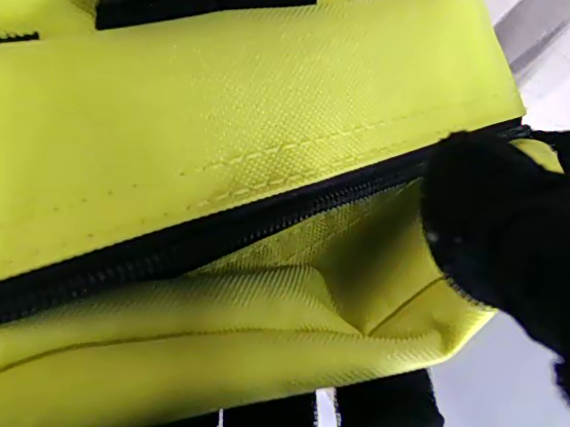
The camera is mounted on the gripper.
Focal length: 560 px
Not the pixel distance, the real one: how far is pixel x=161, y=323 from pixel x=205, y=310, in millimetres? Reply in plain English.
The actual distance between pixel x=161, y=323 and pixel x=205, y=310 is close to 9mm.
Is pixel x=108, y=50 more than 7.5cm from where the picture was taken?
Yes
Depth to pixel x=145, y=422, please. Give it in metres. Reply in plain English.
In camera coordinates, pixel x=145, y=422 has a depth of 0.10m.
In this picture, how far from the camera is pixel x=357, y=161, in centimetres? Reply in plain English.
In camera coordinates, pixel x=357, y=161 has a depth of 13cm.
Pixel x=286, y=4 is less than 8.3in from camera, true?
Yes
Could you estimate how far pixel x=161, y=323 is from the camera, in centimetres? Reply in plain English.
From where the picture was taken, pixel x=161, y=323 is about 11cm away.
